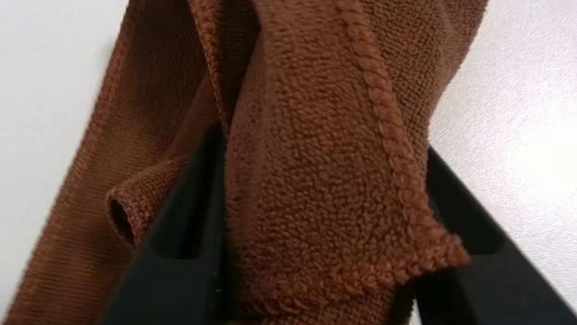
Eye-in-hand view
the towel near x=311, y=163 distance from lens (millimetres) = 88
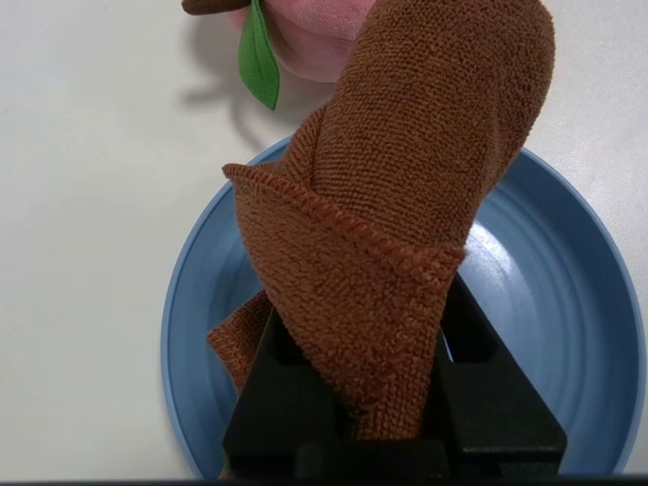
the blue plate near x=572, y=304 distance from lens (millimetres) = 187
